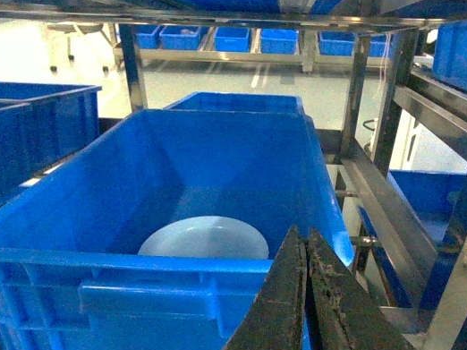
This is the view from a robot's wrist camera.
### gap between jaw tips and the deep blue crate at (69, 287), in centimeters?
About 25.5 centimeters.

